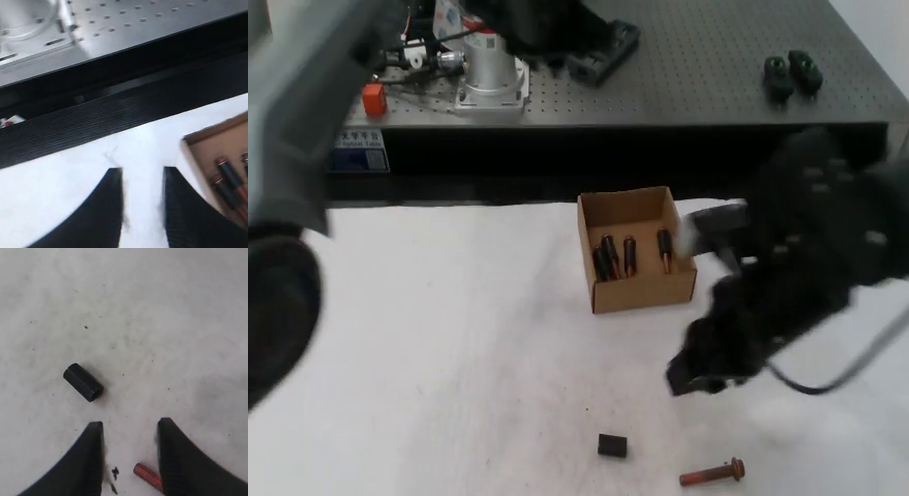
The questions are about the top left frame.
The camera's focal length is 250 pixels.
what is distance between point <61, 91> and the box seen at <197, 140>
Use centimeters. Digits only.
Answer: 19.4
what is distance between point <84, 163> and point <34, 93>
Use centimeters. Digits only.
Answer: 11.9
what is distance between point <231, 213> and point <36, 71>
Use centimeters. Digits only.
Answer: 30.9
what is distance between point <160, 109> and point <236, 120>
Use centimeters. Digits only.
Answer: 9.9
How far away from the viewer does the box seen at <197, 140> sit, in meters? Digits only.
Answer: 0.325
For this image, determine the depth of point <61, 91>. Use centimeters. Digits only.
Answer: 35.6
